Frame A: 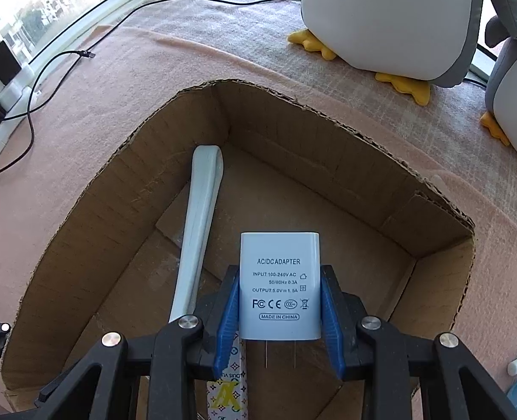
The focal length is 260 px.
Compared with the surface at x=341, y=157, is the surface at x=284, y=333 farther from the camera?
No.

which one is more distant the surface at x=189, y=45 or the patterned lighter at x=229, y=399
The surface at x=189, y=45.

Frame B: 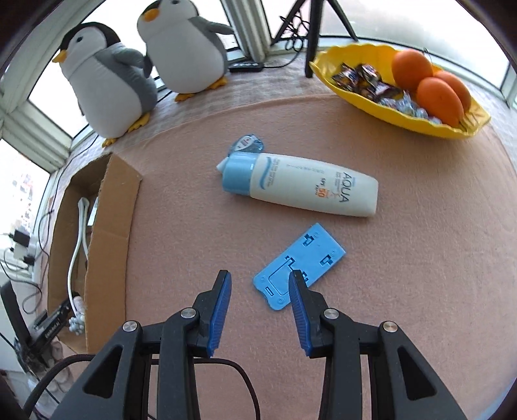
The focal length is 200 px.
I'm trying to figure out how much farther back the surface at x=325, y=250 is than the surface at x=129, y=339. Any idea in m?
0.105 m.

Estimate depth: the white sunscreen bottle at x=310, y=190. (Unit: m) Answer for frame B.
0.163 m.

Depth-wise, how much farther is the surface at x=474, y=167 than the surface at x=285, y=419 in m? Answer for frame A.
0.049 m.

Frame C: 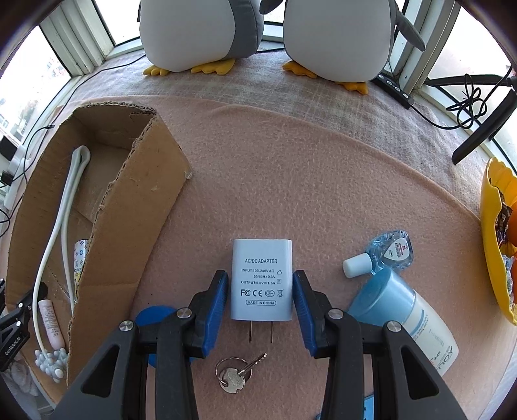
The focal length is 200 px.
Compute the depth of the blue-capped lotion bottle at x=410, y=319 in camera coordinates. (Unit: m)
0.086 m.

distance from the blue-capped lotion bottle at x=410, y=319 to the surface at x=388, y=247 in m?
0.051 m.

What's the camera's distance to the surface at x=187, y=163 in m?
0.136 m.

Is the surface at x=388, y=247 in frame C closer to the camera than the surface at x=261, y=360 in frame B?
Yes.

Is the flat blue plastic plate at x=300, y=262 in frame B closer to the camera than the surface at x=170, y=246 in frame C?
No.

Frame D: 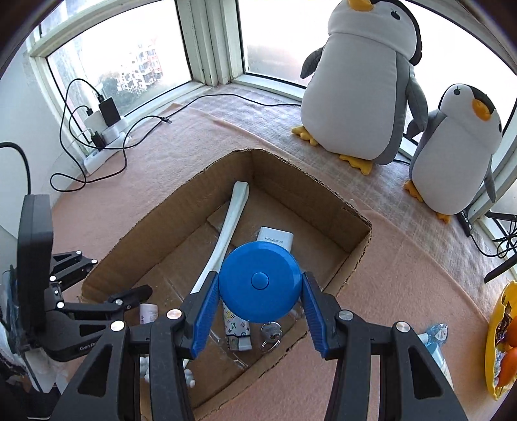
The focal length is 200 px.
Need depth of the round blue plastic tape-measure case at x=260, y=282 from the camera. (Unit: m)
0.107 m.

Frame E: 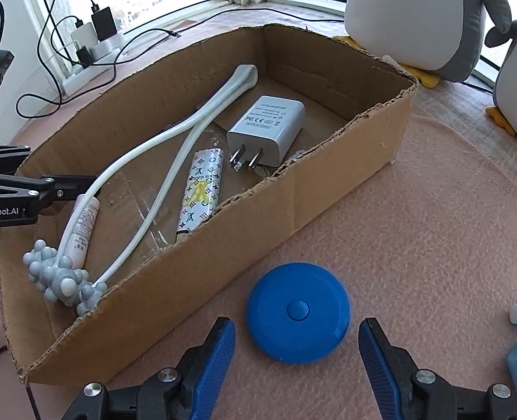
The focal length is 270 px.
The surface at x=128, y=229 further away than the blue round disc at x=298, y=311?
Yes.

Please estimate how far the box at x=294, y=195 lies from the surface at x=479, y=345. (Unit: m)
0.131 m.

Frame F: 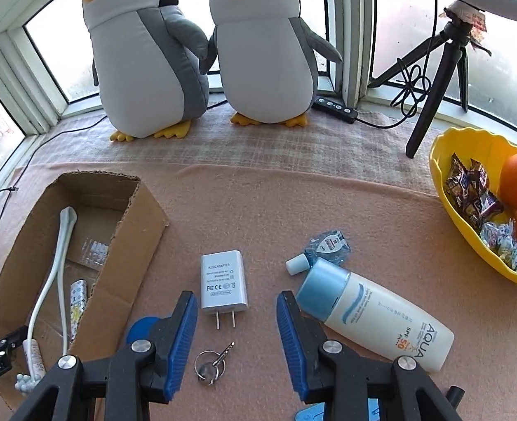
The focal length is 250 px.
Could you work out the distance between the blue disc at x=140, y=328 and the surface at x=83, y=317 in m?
0.056 m.

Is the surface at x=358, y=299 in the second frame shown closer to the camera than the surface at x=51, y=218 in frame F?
Yes.

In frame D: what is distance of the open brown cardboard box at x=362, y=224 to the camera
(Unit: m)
0.160 m.

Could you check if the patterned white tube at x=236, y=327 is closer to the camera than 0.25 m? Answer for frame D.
Yes.

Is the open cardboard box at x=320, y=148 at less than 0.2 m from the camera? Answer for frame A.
Yes.

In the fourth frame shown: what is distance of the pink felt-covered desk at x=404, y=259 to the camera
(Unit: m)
0.199 m.

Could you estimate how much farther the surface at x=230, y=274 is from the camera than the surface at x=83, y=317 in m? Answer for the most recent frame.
0.056 m.

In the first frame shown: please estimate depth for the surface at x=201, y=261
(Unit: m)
0.135 m.

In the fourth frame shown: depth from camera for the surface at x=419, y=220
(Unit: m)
0.227 m.

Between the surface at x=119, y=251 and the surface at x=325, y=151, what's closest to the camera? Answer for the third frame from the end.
The surface at x=119, y=251.

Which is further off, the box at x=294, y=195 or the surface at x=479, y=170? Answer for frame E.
The surface at x=479, y=170.

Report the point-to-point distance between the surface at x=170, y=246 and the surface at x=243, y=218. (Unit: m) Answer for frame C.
0.057 m.

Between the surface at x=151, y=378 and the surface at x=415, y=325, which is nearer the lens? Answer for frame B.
The surface at x=415, y=325.

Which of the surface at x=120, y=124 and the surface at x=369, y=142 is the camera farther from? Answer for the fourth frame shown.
The surface at x=120, y=124.

